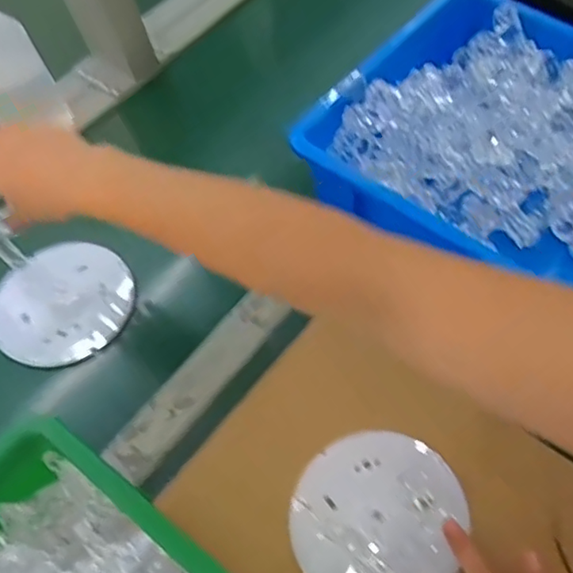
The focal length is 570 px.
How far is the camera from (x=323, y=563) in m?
0.393

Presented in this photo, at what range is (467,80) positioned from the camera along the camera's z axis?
0.546 m

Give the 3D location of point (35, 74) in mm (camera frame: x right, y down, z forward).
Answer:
(-253, -214, 634)

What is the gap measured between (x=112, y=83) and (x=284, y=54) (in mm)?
492

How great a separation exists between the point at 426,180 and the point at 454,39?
0.177 metres

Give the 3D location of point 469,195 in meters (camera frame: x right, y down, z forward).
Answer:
(0.170, -0.083, 0.518)

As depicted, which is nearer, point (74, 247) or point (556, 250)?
point (556, 250)

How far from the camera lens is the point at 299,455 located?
0.425m

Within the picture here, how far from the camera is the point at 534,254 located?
1.645 ft

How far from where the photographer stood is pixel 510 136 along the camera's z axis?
1.684 feet

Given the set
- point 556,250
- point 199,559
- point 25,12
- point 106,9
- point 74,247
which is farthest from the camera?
point 25,12

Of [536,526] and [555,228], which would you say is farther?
[555,228]

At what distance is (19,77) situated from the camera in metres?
0.627

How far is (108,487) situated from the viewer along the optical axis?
1.188 ft

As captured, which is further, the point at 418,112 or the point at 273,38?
the point at 273,38

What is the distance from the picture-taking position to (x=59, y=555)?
0.395 meters

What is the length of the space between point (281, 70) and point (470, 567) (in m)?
0.950

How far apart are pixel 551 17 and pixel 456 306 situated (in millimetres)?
411

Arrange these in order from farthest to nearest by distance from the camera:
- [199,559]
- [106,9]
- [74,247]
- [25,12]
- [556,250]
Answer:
[25,12]
[106,9]
[74,247]
[556,250]
[199,559]

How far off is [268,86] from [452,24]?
0.524 meters

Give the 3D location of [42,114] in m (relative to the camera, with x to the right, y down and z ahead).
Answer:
(-0.256, -0.180, 0.654)

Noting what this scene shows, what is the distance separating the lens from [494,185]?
0.506 metres

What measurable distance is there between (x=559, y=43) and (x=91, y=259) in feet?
1.596
